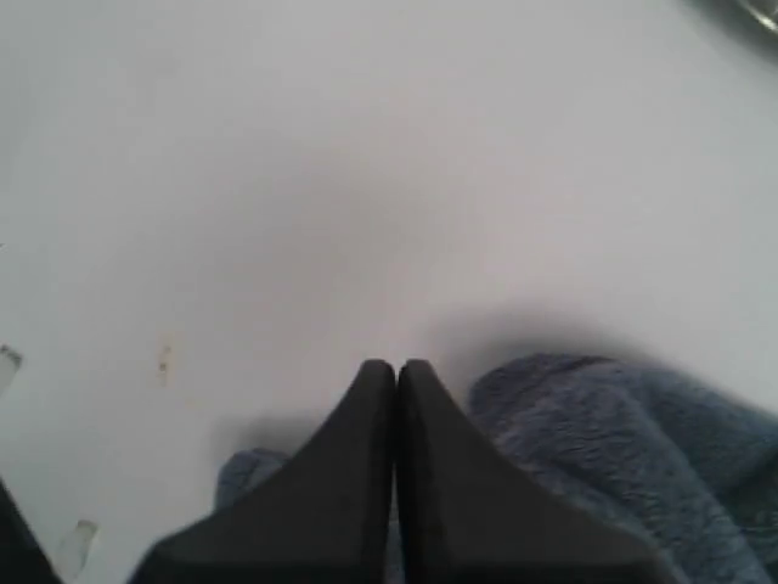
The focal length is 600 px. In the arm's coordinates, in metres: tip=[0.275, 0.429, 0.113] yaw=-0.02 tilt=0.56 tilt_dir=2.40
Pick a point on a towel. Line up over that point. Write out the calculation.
Towel: pixel (632, 438)
Spot straight below the gripper: (505, 366)
Error right in the picture ≈ 0.041 m
Error up in the picture ≈ -0.014 m
Picture right, in the arm's axes = (cos(yaw), sin(yaw)) = (cos(-0.02), sin(-0.02)) = (1.000, -0.020)
Picture up, in the arm's axes = (-sin(yaw), cos(yaw)) = (0.020, 1.000)
Move = error right · picture right + error up · picture up = 0.041 · (1.000, -0.020) + (-0.014) · (0.020, 1.000) = (0.041, -0.015) m
Target = tip + move = (0.275, 0.429) + (0.041, -0.015) = (0.316, 0.414) m
Length of the move = √(0.041² + (-0.015)²) = 0.044 m
Lined up before the move (within 0.02 m)? 0.044 ≥ 0.02, so no
